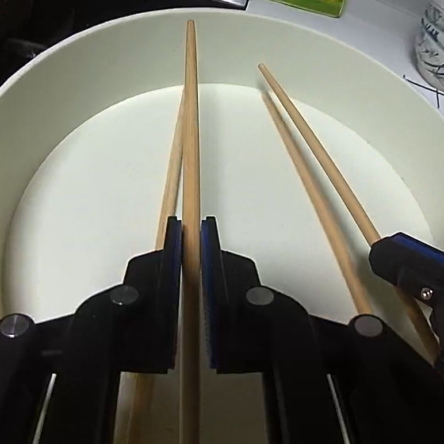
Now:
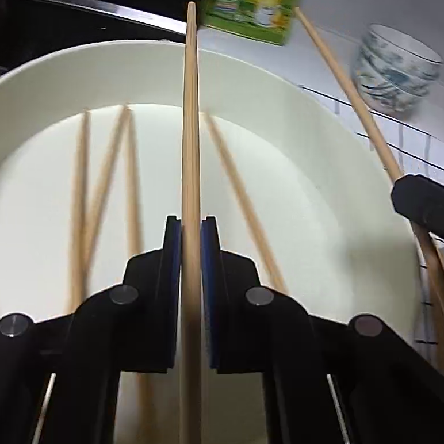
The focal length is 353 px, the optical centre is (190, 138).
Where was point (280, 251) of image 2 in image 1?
hidden
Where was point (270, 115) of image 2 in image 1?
[350, 97]
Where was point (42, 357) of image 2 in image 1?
on the gripper
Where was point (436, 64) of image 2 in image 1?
out of view
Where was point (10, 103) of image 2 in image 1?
[50, 88]
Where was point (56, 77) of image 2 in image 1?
[105, 54]
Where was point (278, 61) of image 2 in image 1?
[337, 35]
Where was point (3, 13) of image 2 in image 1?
out of view
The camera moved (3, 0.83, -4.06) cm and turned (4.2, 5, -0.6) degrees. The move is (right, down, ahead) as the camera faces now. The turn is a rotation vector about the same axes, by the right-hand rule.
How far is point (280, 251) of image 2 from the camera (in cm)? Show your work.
Match in image 1: hidden, so can't triangulate
Depth ~ 23.1 cm
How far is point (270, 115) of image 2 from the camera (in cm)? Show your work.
Match in image 1: (350, 97)
Lens distortion: too large to triangulate
Depth ~ 29.3 cm
